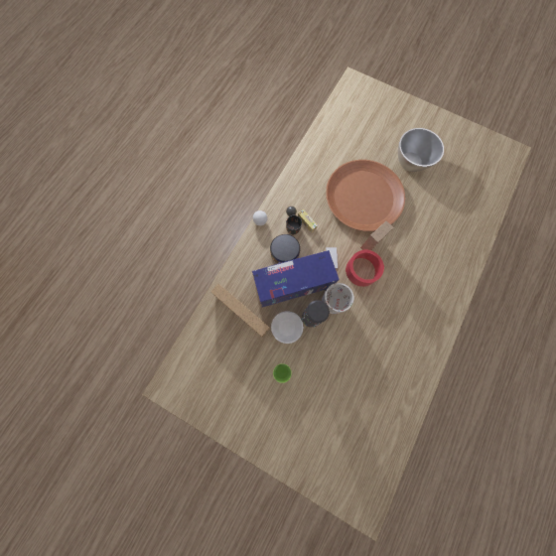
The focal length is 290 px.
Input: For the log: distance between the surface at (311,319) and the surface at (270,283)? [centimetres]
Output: 14
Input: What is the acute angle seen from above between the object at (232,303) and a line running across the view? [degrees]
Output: 40
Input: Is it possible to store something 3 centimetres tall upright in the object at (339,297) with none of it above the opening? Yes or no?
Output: Yes
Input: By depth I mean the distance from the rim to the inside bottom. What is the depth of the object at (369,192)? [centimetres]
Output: 2
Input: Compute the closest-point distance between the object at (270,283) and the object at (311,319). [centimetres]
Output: 4
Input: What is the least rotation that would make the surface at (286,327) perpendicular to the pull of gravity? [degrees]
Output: 0
